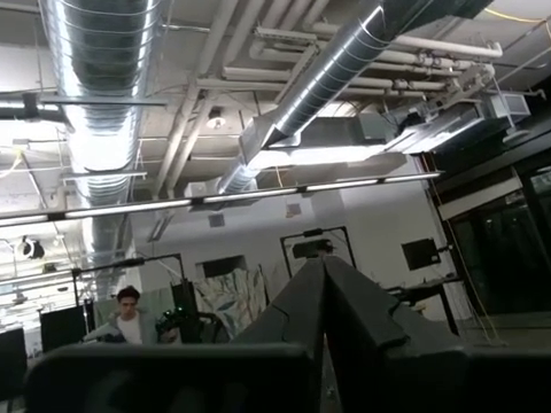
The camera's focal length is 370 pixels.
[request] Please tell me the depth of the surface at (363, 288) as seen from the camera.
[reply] Its depth is about 8.1 cm.
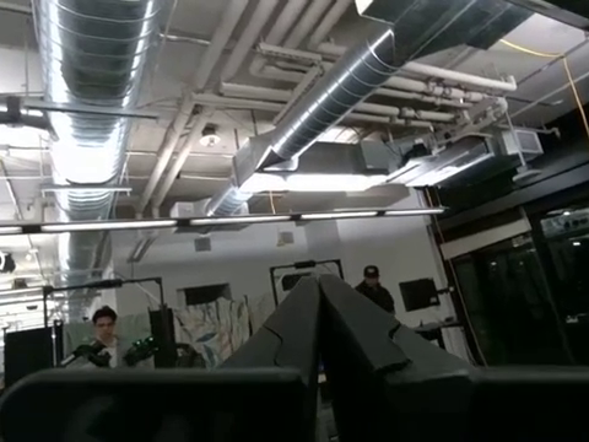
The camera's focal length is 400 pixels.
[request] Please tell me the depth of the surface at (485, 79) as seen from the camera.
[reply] Its depth is about 365.5 cm.
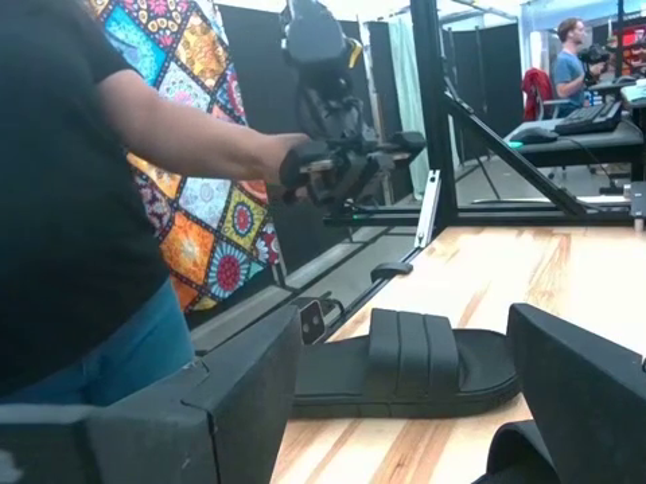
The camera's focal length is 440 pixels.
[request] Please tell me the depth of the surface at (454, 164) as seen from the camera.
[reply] Its depth is about 77.3 cm.
